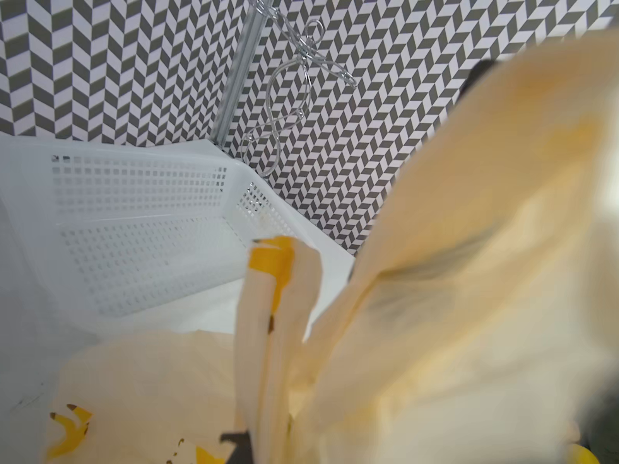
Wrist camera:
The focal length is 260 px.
Is the spot at [68, 75] more remote from the camera than the spot at [358, 123]? True or false?
False
between the spot at [34, 321] and the spot at [423, 122] which is further from camera
The spot at [423, 122]
depth from camera for the spot at [67, 427]
(Unit: cm)
24.1cm
distance the spot at [49, 398] and the spot at [423, 122]
(Unit: cm)
76.8cm
Let me know the depth of the spot at [223, 117]. (Unit: cm)
74.9cm
How far does the spot at [49, 398] lie from the point of view of this shot? (Unit: cm)
24.9cm
